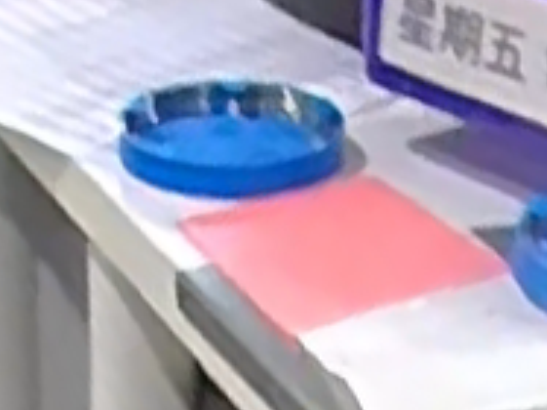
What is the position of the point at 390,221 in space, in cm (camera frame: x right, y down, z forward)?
(3.8, 0.5, 55.2)

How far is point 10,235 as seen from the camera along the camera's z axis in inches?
31.75

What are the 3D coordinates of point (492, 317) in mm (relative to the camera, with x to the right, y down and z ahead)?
(62, 32, 474)

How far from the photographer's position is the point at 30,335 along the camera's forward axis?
86.5cm

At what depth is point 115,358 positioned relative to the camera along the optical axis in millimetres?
642

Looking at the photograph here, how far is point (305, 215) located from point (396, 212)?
1.18 inches

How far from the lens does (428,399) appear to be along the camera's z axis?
0.435 m

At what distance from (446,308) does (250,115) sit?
0.161 metres

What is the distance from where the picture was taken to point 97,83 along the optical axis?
0.664 metres

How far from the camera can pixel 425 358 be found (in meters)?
0.453

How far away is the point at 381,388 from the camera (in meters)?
0.437

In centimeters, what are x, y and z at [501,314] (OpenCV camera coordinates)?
(6.4, 3.1, 47.4)

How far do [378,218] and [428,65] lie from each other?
0.060 metres

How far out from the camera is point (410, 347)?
0.458m

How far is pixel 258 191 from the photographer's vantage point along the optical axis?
57.5 cm

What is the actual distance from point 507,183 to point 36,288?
33.3 centimetres

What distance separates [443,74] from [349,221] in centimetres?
6.2

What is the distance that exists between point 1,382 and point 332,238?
401mm
